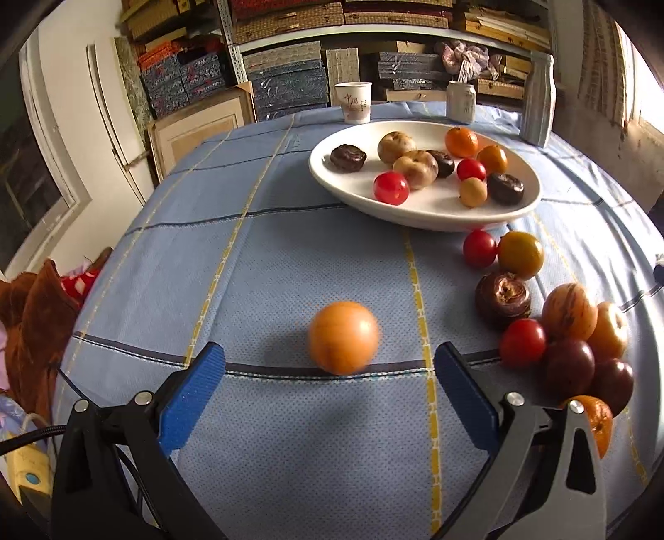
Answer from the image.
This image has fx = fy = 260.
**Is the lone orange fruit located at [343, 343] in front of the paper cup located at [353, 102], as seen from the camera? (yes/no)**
Yes

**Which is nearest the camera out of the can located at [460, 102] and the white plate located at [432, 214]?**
The white plate

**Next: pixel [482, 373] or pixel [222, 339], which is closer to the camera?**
Pixel [482, 373]

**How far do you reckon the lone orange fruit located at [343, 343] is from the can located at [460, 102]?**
525 millimetres

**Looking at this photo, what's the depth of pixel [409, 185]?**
222 millimetres

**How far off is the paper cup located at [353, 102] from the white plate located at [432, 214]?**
374 millimetres

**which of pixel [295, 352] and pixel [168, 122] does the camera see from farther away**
Pixel [168, 122]

